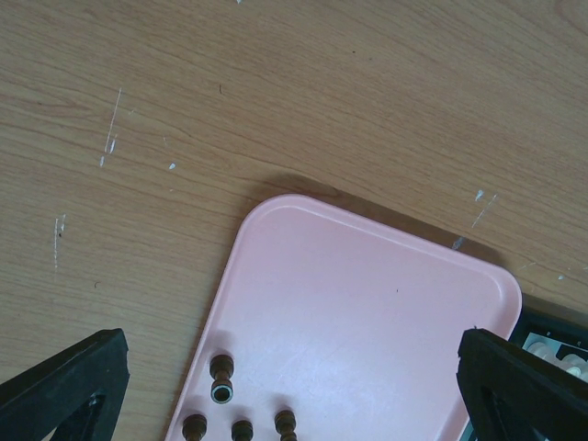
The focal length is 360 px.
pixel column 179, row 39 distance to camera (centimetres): 20.5
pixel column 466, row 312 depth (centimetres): 27.4
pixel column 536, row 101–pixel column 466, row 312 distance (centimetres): 16.1
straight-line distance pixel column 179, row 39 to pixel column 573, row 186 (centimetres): 29.7
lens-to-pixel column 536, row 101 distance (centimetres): 25.1
